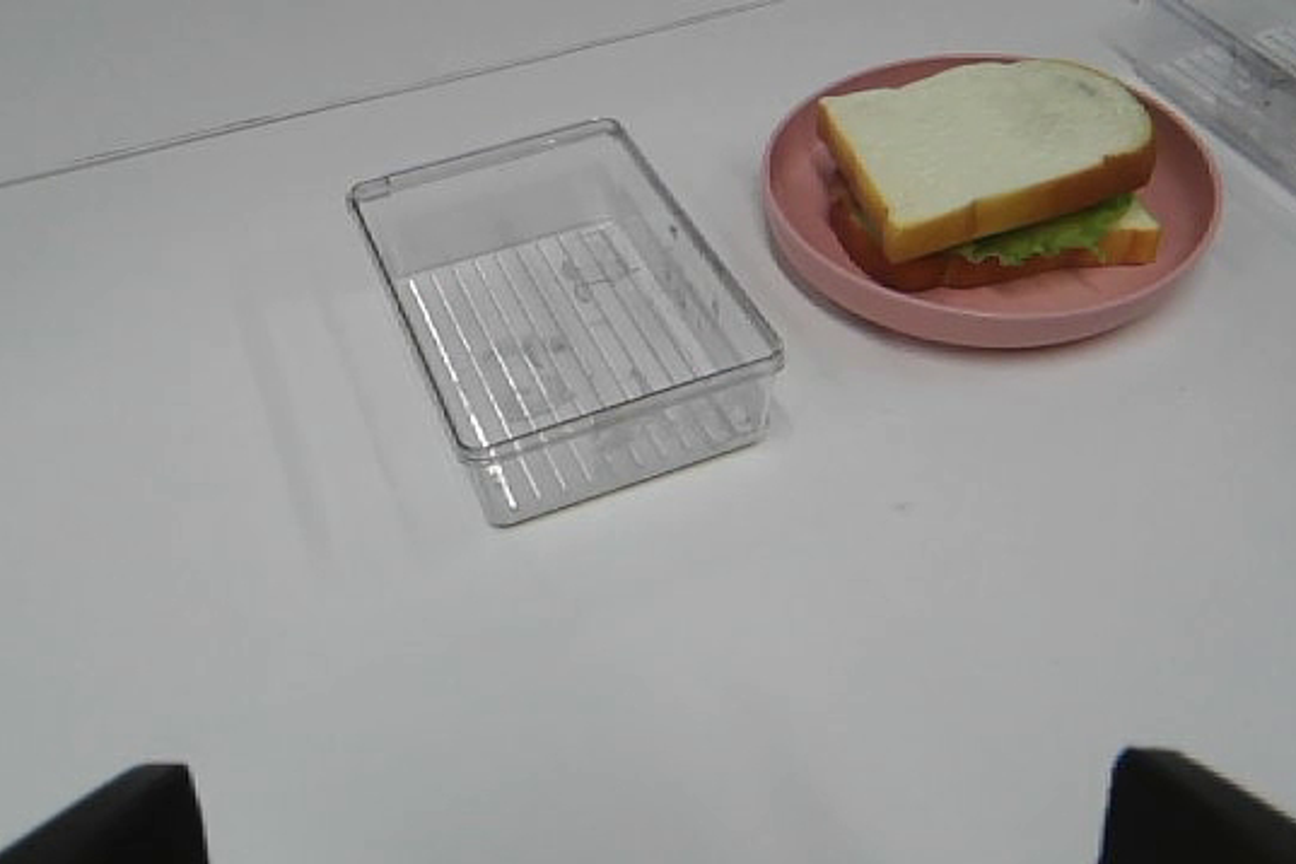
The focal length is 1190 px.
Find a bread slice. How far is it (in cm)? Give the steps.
Position in the image: (973, 150)
Edge pixels: (849, 183), (1137, 101)
Apparent size = √((1137 - 849)² + (183 - 101)²) = 299 px
True size ≈ 13.9 cm
Distance from the camera = focal length × true size / apparent size = 1190 × 13.9 / 299 = 55.3 cm
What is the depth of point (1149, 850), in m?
0.111
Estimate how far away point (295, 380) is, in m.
0.532
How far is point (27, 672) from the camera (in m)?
0.434
